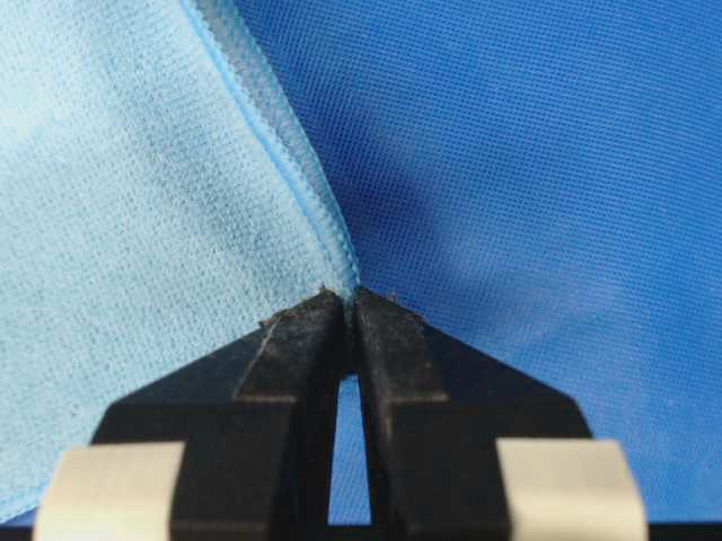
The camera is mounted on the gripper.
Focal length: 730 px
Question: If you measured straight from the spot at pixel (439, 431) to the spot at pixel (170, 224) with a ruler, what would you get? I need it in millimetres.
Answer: roughly 107 millimetres

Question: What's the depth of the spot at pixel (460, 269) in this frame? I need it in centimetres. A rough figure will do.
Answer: Its depth is about 17 centimetres.

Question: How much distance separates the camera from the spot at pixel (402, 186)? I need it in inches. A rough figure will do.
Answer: It's about 7 inches away.

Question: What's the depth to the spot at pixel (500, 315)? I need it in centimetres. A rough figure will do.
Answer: Roughly 18 centimetres from the viewpoint.

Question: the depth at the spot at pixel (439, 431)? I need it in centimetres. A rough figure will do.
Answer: It's about 8 centimetres away.

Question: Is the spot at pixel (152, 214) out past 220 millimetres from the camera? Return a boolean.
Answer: False

